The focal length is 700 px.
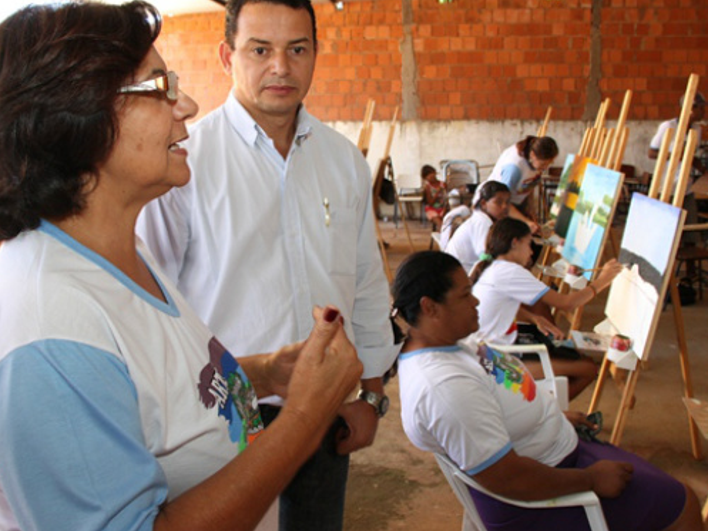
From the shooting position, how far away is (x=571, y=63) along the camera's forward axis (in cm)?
1039

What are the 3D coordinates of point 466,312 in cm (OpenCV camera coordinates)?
(32, 14, 201)

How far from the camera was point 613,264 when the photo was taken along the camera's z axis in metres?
3.45

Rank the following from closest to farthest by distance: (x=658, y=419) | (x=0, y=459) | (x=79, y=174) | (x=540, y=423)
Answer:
(x=0, y=459), (x=79, y=174), (x=540, y=423), (x=658, y=419)

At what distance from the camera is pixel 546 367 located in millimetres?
2747

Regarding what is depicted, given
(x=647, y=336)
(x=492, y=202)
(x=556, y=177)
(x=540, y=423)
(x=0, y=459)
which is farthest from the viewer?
(x=556, y=177)

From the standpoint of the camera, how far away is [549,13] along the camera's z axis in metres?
10.4

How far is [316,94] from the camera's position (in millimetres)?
10978

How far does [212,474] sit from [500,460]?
1.04 metres

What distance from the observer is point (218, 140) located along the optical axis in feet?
5.23

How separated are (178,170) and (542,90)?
10.4m

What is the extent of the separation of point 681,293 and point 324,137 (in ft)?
16.4

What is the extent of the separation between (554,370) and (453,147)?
7.95 metres

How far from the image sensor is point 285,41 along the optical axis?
1619mm

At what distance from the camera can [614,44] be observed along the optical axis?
10300mm

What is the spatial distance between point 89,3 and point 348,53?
410 inches

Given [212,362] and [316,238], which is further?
[316,238]

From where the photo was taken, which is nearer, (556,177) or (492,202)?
(492,202)

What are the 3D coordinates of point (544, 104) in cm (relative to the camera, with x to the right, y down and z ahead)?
(289, -244, 1052)

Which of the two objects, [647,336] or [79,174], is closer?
[79,174]

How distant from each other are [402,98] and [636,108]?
11.4 ft

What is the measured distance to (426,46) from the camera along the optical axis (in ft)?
34.9

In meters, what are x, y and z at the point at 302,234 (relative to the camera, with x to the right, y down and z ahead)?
(-0.12, -0.07, 1.59)
